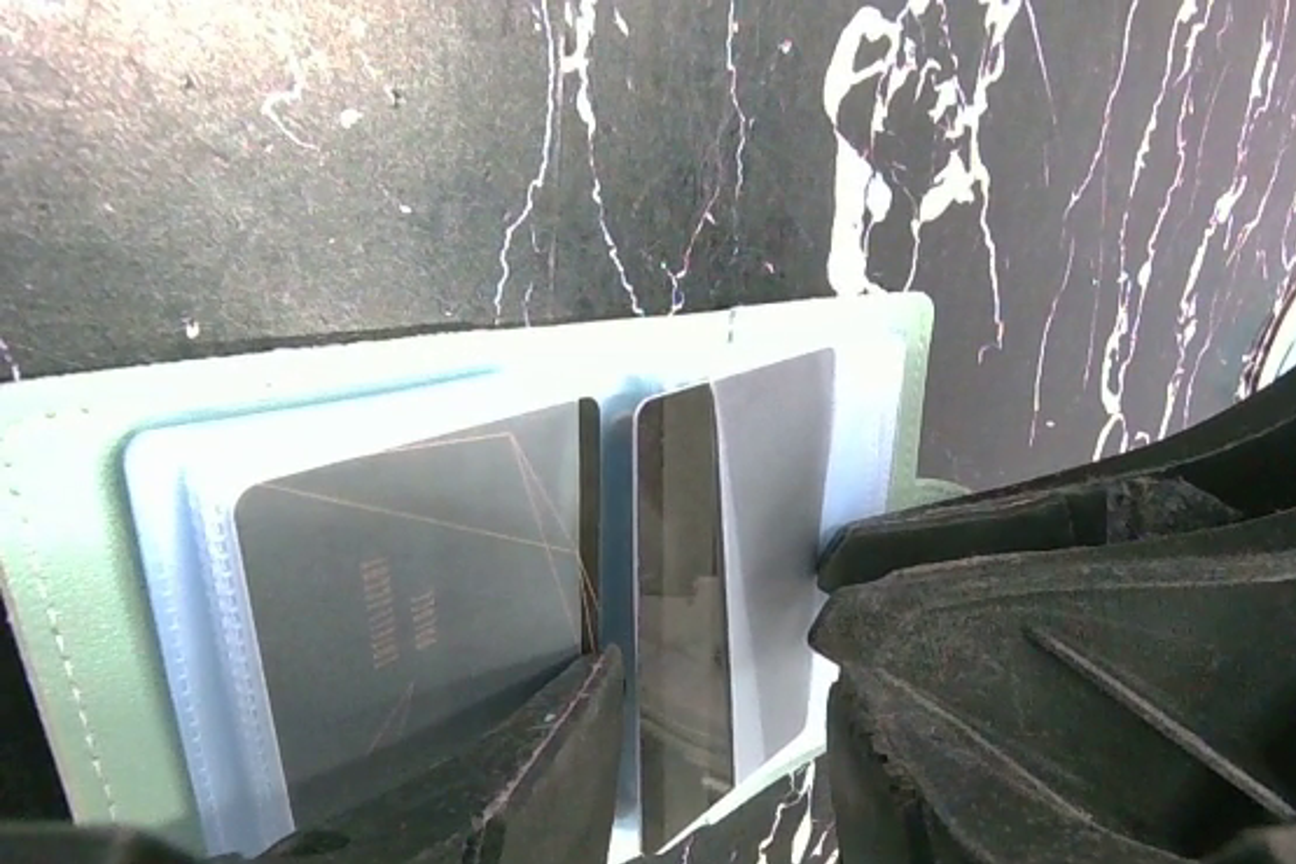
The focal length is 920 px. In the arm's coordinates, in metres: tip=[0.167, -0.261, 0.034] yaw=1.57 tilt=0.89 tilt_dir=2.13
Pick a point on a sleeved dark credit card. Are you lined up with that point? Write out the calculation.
Sleeved dark credit card: pixel (416, 573)
Spot straight below the gripper: (674, 658)
Gap right in the image ≈ -0.043 m
Gap up in the image ≈ 0.031 m
Image right, in the arm's axes = (cos(yaw), sin(yaw)) = (cos(1.57), sin(1.57)) = (0.001, 1.000)
Image up, in the arm's axes = (-sin(yaw), cos(yaw)) = (-1.000, 0.001)
Move = gap right × image right + gap up × image up = -0.043 × (0.001, 1.000) + 0.031 × (-1.000, 0.001) = (-0.031, -0.043) m
New position = tip + move = (0.167, -0.261) + (-0.031, -0.043) = (0.136, -0.304) m
Length of the move = √((-0.031)² + (-0.043)²) = 0.053 m
Lined up (within 0.02 m)? 0.053 ≥ 0.02, so no
